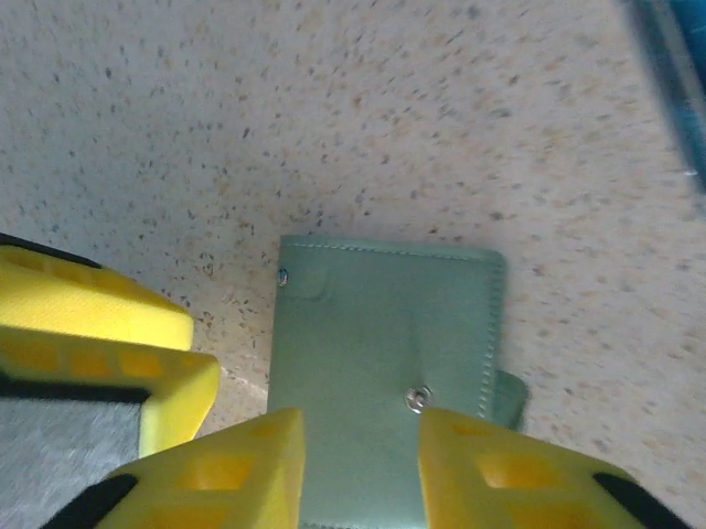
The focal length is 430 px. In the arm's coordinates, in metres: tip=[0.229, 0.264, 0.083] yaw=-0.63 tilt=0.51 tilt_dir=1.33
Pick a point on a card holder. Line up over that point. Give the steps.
Card holder: at (381, 342)
Where the gripper would land: (397, 366)
Error right in the picture: about -0.006 m
Error up in the picture: about 0.008 m
Picture right, in the arm's axes = (cos(yaw), sin(yaw)) = (cos(-0.63), sin(-0.63)) = (0.808, -0.589)
Picture up, in the arm's axes = (-sin(yaw), cos(yaw)) = (0.589, 0.808)
Move = error right * picture right + error up * picture up = -0.006 * (0.808, -0.589) + 0.008 * (0.589, 0.808) = (0.000, 0.010) m
Target = tip + move = (0.229, 0.264) + (0.000, 0.010) = (0.229, 0.274) m
Length of the move = sqrt(0.000^2 + 0.010^2) = 0.010 m
Lined up before the move (within 0.02 m)? 0.010 < 0.02, so yes
